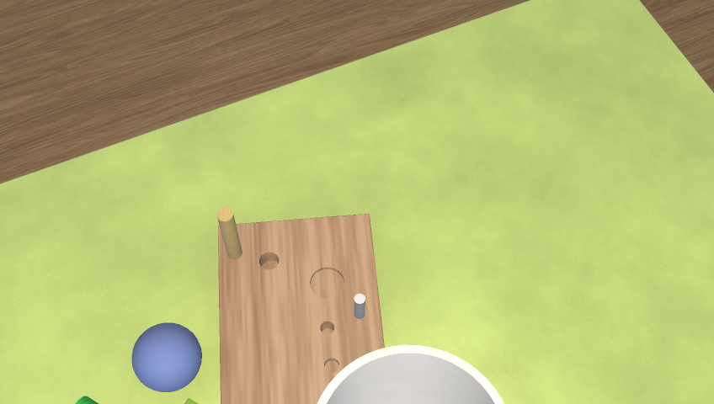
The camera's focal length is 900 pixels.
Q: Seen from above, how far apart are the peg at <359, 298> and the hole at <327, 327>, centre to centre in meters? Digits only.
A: 0.021
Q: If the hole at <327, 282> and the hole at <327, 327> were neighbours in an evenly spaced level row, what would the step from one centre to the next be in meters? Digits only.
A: 0.030
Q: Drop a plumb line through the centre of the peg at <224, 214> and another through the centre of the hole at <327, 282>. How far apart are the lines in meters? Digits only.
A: 0.061
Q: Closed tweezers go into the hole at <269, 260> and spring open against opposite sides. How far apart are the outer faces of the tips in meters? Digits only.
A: 0.012
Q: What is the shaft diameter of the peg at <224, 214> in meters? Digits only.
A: 0.009
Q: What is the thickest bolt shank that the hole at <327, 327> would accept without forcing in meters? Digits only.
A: 0.008
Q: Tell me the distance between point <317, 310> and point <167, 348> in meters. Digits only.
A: 0.092
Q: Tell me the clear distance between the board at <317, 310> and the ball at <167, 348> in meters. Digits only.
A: 0.010
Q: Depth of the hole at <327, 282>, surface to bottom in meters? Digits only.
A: 0.003
